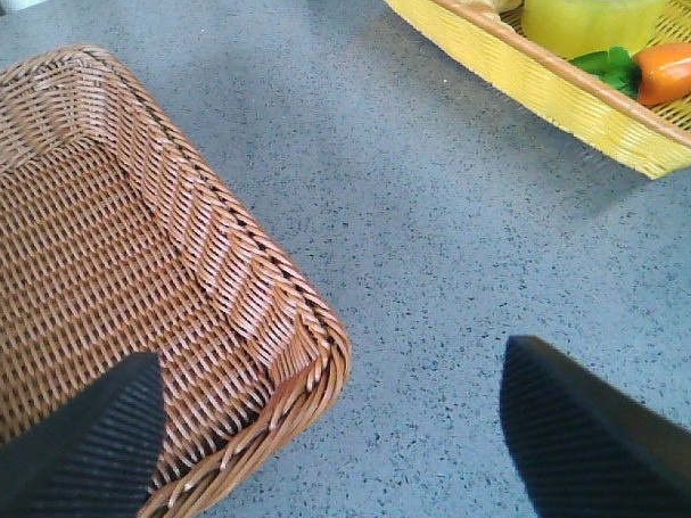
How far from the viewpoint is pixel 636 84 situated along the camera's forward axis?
1.329 ft

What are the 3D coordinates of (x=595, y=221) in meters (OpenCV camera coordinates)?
(0.169, -0.025, 0.378)

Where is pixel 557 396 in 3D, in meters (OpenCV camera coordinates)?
(0.033, 0.021, 0.088)

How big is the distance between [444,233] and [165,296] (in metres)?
0.185

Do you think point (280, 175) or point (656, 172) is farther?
point (280, 175)

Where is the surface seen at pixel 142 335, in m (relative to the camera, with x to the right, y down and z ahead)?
(-0.119, 0.045, 0.331)

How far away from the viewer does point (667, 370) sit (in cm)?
31.8

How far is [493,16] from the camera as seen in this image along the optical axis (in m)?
0.444

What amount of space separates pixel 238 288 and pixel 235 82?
23.7 centimetres

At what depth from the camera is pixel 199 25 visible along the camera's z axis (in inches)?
21.06

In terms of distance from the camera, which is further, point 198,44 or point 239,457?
point 198,44

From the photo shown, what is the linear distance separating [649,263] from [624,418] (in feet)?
1.056

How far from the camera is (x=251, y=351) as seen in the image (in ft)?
1.054

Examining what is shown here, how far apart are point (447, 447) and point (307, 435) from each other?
0.245 ft

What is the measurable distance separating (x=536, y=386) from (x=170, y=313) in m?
0.280

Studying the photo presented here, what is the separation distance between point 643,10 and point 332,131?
0.255 m

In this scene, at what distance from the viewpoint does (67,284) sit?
353 millimetres

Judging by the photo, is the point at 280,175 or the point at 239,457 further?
the point at 280,175

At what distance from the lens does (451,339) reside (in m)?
0.334

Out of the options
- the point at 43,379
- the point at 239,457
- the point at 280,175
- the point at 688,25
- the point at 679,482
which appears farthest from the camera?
the point at 688,25

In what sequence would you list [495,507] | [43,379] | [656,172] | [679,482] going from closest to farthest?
[679,482]
[495,507]
[43,379]
[656,172]

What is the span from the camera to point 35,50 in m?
0.517

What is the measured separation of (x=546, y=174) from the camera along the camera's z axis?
15.86 inches
